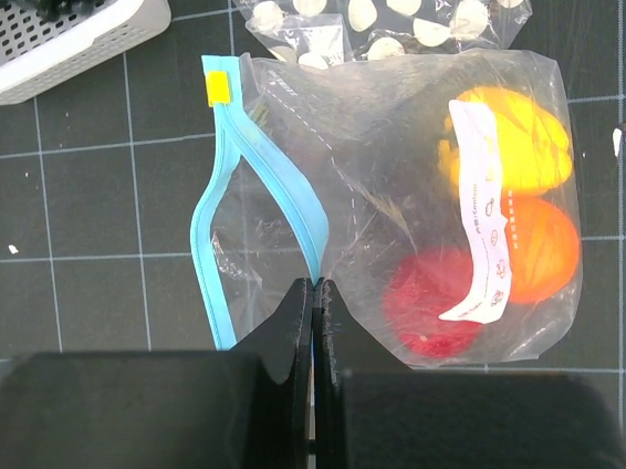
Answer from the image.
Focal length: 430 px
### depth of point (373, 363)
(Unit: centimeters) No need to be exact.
8

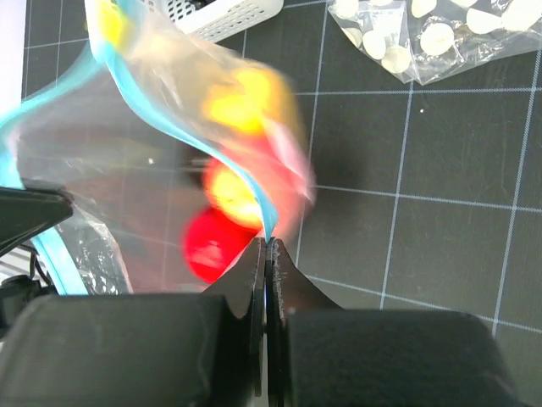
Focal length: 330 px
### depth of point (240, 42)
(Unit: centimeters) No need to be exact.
44

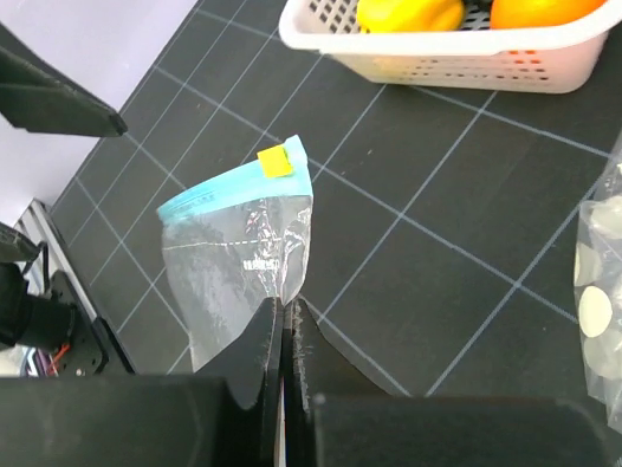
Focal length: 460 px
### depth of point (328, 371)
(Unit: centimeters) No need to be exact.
9

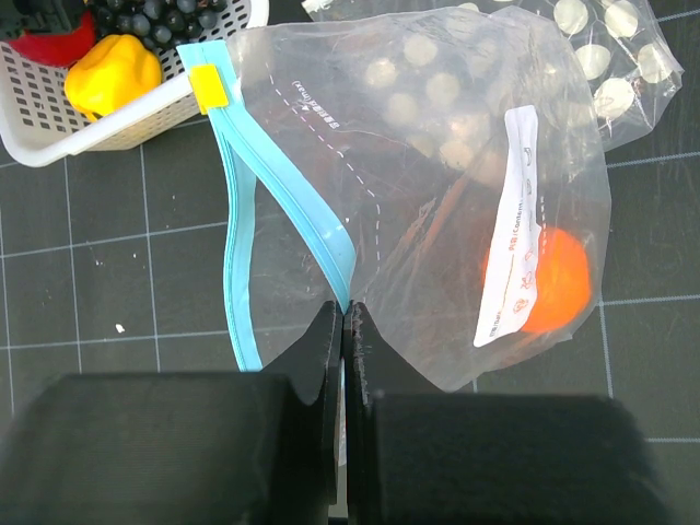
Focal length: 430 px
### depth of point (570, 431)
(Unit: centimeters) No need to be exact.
3

